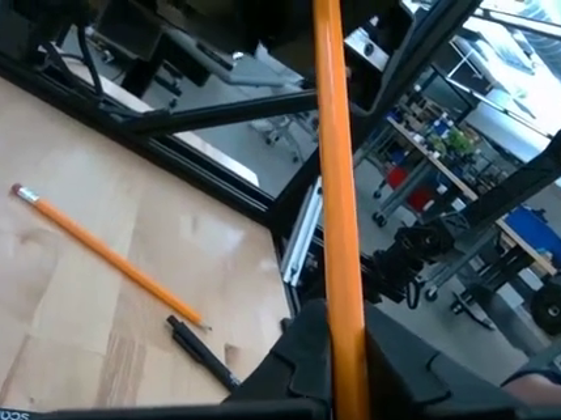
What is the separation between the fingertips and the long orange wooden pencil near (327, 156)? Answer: 4.0 centimetres
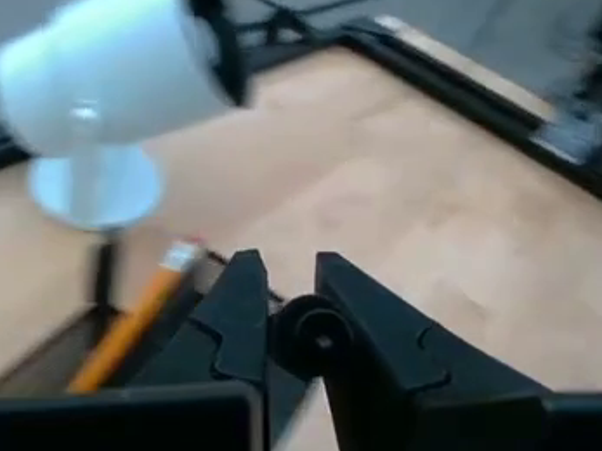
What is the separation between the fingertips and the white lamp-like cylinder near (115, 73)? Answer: 25.5 centimetres
